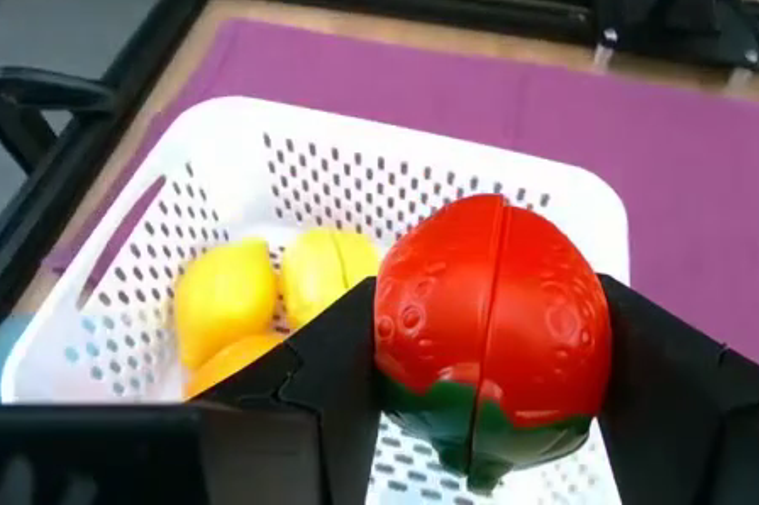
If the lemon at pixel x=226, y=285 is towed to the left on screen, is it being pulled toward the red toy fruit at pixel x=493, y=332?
no
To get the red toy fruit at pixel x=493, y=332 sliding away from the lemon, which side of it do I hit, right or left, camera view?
left
